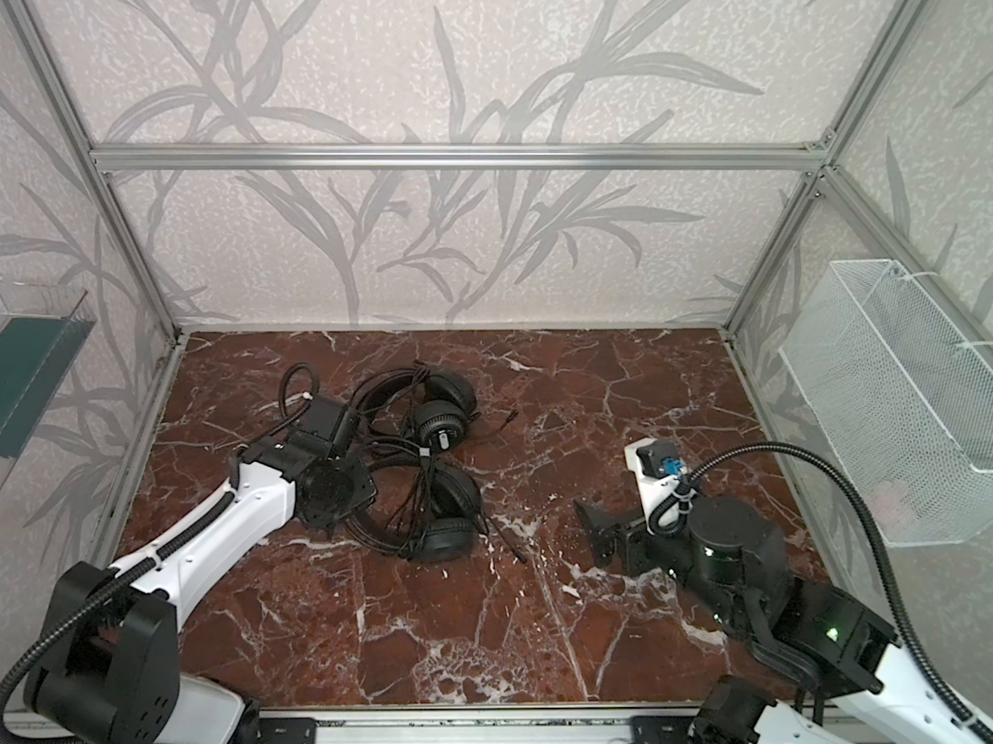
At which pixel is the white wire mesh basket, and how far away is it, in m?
(938, 441), 0.641 m
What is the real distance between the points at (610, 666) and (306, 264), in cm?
86.4
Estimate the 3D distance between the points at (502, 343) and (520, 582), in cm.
49.7
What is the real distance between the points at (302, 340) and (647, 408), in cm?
69.4
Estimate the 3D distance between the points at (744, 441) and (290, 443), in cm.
82.9
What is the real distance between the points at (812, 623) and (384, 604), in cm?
56.0
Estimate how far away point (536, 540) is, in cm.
94.3
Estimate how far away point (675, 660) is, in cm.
82.7
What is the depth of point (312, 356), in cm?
120.0
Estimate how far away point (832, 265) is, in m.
0.81
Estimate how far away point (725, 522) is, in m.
0.50
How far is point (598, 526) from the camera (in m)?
0.61
